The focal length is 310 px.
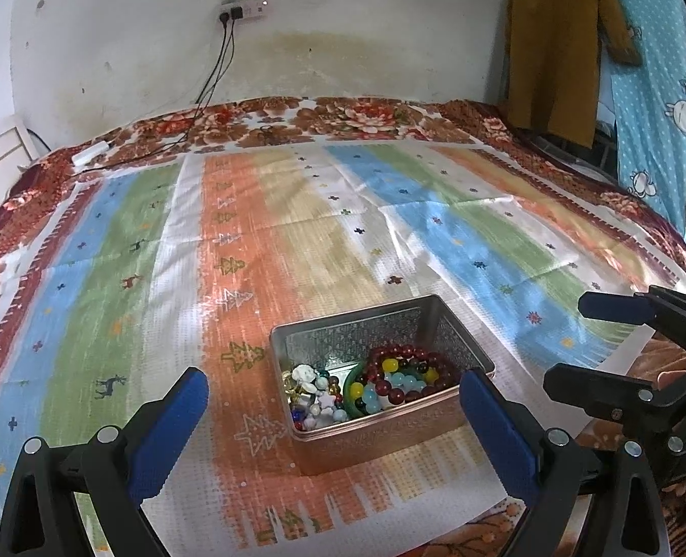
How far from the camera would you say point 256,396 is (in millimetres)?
241

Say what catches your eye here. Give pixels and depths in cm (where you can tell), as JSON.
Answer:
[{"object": "metal tin", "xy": [435, 316], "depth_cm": 25.5}, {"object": "dark red bead bracelet", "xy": [396, 396]}, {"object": "green bangle", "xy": [353, 397]}, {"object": "striped cloth", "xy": [237, 234], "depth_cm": 43.8}]

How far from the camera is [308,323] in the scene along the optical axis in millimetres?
226

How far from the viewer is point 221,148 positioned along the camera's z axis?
773 mm

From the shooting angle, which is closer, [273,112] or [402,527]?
[402,527]

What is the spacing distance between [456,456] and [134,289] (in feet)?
1.280

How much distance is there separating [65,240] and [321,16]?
1.073 m

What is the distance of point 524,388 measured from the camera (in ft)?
0.794

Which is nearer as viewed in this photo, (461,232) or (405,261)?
(405,261)

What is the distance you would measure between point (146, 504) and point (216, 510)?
0.185 feet

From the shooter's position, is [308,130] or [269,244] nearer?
[269,244]

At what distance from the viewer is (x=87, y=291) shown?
0.316 meters

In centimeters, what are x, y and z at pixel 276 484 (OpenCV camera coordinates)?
(-4.5, 14.4, 18.1)

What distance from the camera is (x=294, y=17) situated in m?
0.813

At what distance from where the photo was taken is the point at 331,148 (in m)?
0.790

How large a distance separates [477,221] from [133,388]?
556 millimetres

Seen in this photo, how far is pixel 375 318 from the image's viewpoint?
0.804 ft

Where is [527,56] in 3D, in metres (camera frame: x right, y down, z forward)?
(0.745, -0.889, 0.846)
